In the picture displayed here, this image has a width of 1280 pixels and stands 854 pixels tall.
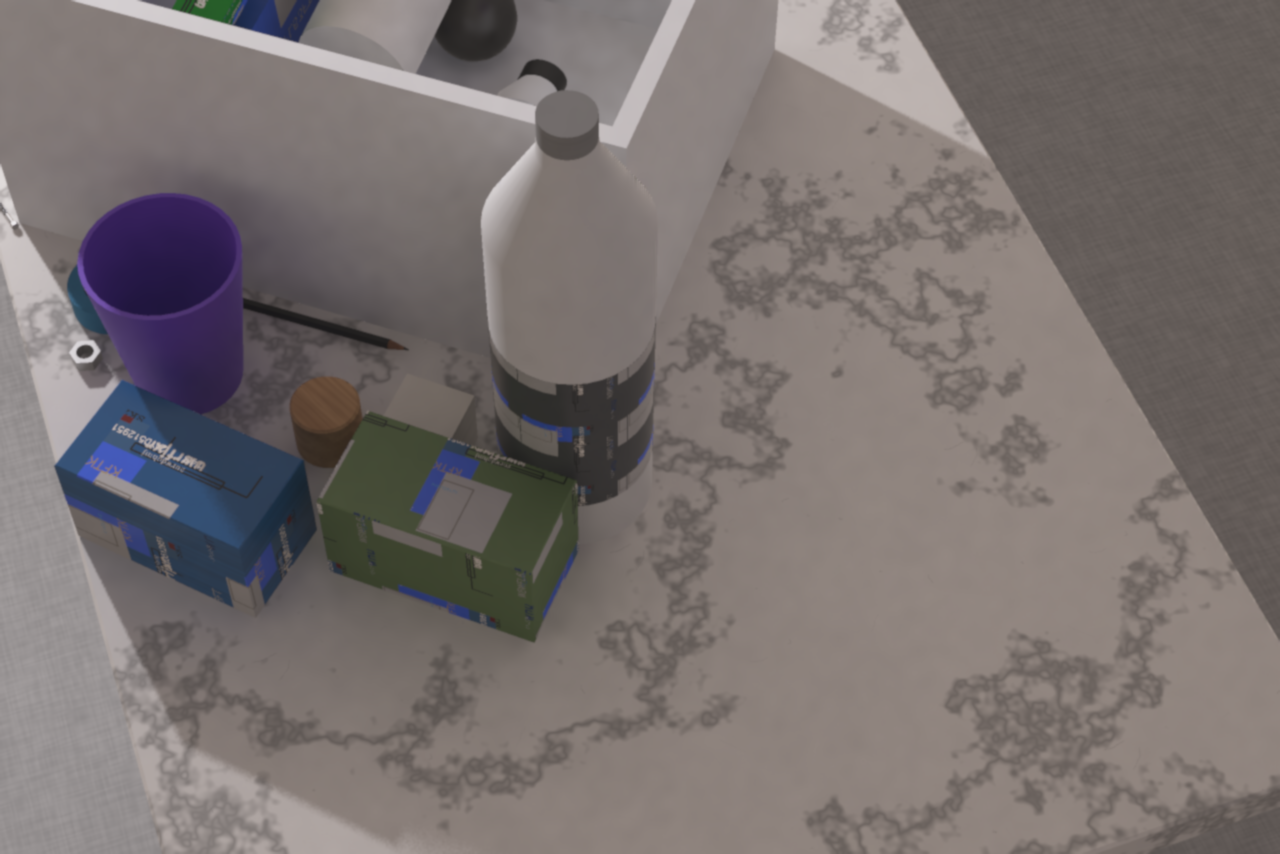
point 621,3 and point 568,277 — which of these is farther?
point 621,3

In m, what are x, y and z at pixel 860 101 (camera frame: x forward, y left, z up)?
(1.526, -0.144, 0.212)

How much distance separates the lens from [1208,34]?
112.68 inches

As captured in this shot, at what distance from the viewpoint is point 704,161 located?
142.5 cm

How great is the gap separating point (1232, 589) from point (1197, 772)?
0.391ft

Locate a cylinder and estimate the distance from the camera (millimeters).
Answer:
(324, 419), 1332 millimeters

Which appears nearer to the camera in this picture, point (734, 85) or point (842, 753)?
point (842, 753)

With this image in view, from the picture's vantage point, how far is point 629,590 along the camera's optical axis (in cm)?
131.3

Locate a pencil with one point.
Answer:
[321,325]

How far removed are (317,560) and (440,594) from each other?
0.267ft

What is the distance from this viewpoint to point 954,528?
1.338m

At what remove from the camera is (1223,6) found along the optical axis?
113.76 inches

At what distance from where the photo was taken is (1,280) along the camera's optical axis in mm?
2628

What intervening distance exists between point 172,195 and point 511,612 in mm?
309

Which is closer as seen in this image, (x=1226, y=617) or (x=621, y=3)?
(x=1226, y=617)

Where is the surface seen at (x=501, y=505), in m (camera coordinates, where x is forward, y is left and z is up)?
(1.257, 0.074, -0.042)

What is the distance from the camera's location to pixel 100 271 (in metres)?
1.330

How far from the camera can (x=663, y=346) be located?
141.1cm

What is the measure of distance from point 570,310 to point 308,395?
248 millimetres
